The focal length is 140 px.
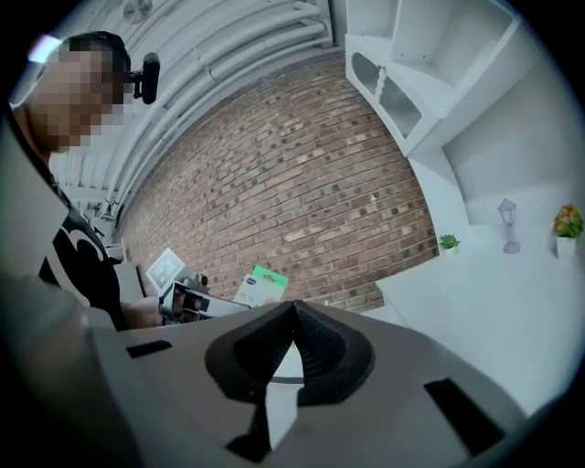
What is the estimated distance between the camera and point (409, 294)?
14.45 inches

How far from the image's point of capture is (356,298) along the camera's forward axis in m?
0.705

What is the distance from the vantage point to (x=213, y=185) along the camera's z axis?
939 mm

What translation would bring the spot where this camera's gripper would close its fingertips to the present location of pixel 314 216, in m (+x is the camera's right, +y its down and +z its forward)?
(0.126, -0.146, 0.651)

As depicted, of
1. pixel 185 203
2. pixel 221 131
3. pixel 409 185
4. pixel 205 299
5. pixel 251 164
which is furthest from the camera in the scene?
pixel 185 203

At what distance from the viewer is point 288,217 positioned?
2.609 ft

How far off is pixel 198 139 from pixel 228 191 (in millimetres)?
728

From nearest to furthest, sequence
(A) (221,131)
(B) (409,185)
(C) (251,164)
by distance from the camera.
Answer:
(B) (409,185) → (C) (251,164) → (A) (221,131)

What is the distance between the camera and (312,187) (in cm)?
75.6

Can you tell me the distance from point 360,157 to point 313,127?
0.353 m

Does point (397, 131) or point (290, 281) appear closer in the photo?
point (397, 131)

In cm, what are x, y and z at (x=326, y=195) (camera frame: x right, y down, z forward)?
(18.4, -20.9, 73.7)

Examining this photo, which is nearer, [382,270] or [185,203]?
[382,270]

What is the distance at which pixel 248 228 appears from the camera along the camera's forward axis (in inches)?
34.05

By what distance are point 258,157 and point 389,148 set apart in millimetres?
817

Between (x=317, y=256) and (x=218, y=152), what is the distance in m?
1.078

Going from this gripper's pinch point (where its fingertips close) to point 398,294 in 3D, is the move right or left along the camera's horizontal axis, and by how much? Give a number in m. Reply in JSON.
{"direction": "right", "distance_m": 0.381}

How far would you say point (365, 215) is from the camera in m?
0.689

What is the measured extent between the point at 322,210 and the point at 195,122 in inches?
62.61

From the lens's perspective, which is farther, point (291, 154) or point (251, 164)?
point (251, 164)

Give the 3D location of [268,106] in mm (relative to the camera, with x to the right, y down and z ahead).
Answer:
(-188, -947, 814)

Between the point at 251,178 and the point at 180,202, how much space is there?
793mm

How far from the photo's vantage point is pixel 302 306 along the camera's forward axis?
9.5 centimetres

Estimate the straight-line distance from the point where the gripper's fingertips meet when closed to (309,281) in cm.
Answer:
71.2

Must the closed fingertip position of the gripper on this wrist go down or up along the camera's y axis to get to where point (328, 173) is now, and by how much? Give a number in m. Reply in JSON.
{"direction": "up", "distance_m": 0.389}

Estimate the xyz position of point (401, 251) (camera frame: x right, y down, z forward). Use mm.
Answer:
(590, 103, 639)

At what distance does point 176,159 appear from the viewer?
1082 mm
